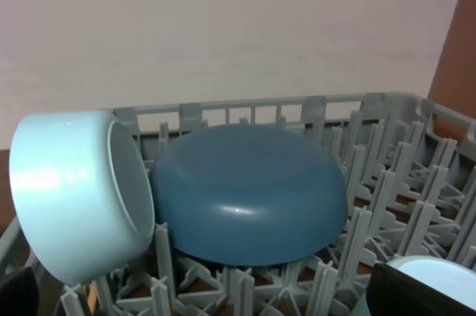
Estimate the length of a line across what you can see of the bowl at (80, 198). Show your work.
Physical size ~ 9.9 cm
Opposite edges: (55, 113), (108, 271)
Apparent size = sqrt((108 - 55)**2 + (271 - 113)**2) = 167 px
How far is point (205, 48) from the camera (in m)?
0.55
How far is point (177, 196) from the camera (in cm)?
26.0
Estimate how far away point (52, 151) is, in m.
0.17
